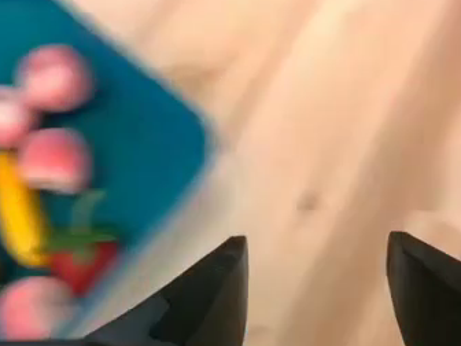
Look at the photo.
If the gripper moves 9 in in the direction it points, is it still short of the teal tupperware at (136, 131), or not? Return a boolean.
false
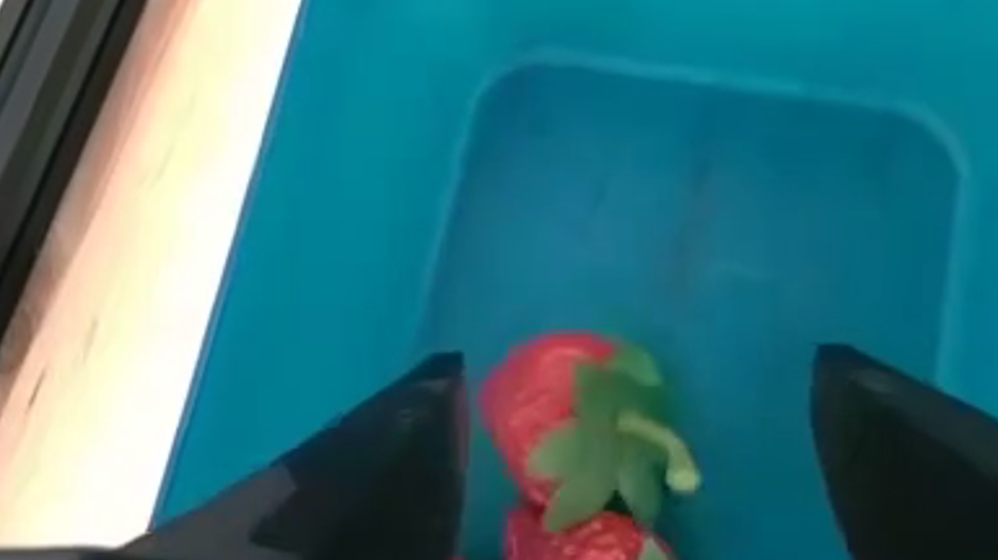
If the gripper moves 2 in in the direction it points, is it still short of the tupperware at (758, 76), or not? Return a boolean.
true
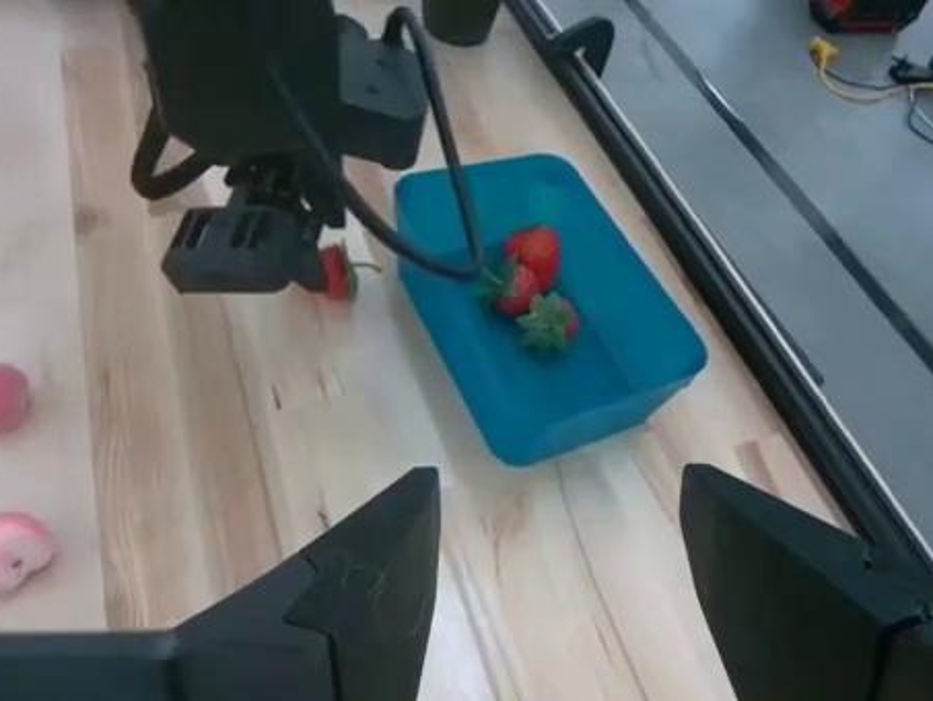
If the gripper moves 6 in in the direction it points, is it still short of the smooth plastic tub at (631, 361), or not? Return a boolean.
true
